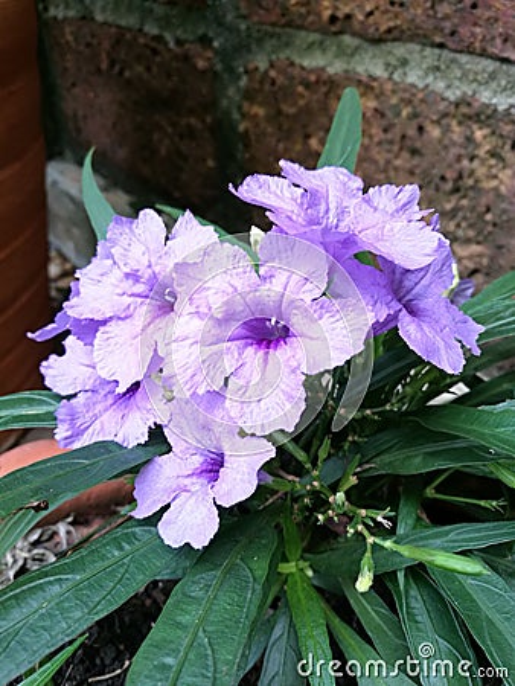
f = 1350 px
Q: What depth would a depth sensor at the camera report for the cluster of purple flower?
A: Roughly 32.7 centimetres.
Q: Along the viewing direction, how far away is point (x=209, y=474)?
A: Approximately 34.9 centimetres.
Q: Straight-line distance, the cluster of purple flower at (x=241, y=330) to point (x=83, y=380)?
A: Close to 6.0 centimetres.
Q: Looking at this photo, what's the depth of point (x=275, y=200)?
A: The depth is 33.6 centimetres.
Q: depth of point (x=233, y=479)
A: That's 33.9 centimetres.
